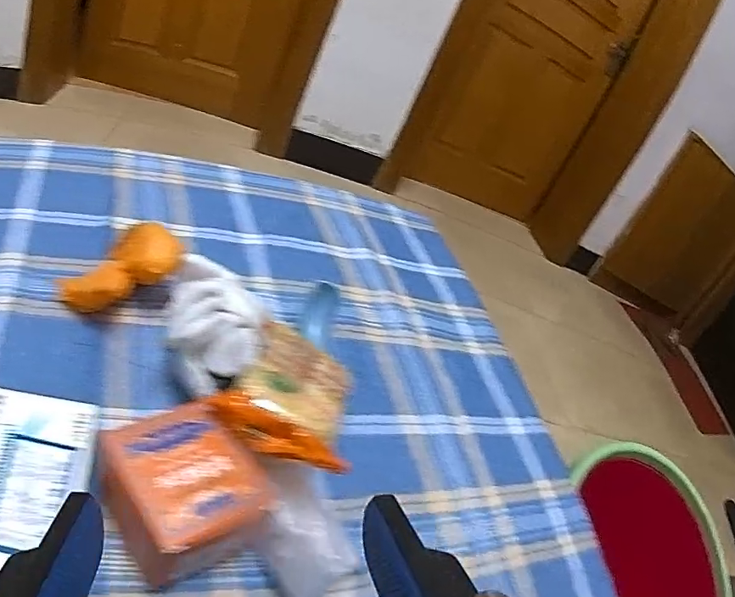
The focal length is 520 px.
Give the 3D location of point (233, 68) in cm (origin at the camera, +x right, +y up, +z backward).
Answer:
(-45.6, 88.6, -180.1)

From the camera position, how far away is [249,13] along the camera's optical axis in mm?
1674

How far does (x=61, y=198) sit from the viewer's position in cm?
29.7

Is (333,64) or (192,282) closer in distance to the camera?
(192,282)

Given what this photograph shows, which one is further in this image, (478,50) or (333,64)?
(478,50)

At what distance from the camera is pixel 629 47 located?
193.2 centimetres

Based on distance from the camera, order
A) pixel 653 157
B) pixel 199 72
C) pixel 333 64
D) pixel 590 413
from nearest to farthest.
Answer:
pixel 590 413
pixel 333 64
pixel 199 72
pixel 653 157

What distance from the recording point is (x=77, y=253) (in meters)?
0.27

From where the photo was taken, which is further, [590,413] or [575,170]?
[575,170]

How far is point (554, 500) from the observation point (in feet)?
0.94

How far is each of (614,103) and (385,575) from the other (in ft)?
7.91

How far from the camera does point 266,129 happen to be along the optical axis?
1758 millimetres

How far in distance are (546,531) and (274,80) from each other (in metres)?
1.86

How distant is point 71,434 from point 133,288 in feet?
0.38

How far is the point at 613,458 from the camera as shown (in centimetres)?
40.5

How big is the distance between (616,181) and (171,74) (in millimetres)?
1842

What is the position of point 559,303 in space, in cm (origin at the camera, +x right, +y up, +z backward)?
(77.0, 0.1, -198.4)

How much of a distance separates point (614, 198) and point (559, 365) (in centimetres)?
95.8

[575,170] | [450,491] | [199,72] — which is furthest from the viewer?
[575,170]

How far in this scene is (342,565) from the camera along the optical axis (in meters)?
0.17

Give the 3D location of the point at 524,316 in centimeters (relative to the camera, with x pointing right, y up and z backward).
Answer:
(54.1, -4.9, -174.0)

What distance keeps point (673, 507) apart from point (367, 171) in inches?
65.26

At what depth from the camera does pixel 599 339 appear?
193.8 cm
